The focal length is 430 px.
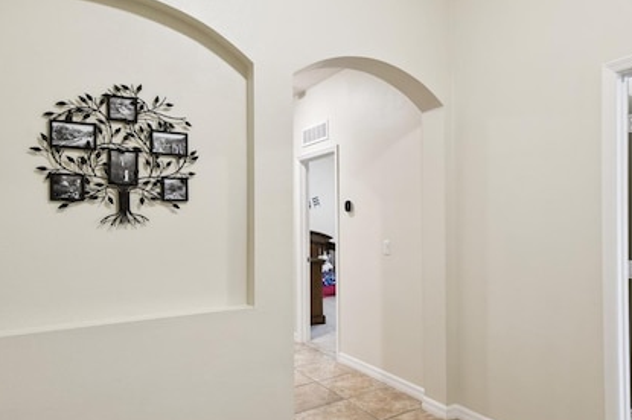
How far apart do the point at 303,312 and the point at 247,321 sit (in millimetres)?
2952

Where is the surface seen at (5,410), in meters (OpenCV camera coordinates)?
(-1.23, 0.81, 1.89)

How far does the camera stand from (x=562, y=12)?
2.36 metres

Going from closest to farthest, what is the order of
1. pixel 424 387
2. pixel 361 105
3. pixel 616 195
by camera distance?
pixel 616 195 < pixel 424 387 < pixel 361 105

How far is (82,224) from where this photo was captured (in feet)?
6.89

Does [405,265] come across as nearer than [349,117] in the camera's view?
Yes

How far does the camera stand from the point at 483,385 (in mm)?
2799

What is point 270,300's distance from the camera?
7.83 ft

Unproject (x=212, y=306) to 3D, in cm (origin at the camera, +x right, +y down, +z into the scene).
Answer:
(-53, 51, 235)

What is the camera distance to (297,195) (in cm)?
509

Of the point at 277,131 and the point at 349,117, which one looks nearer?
the point at 277,131

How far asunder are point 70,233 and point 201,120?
799mm

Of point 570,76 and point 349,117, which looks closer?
point 570,76

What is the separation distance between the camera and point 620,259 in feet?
6.73

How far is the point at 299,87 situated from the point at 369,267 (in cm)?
230

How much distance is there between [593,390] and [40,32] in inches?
126

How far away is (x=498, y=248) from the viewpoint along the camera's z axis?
2.71 m

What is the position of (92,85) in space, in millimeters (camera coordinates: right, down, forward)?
(-993, -558, 2139)

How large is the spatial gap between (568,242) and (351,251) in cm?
233

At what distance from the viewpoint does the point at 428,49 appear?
3027mm

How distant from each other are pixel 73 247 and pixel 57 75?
0.76 metres

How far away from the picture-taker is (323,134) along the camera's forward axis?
479 centimetres

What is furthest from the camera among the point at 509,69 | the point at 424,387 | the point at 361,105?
the point at 361,105
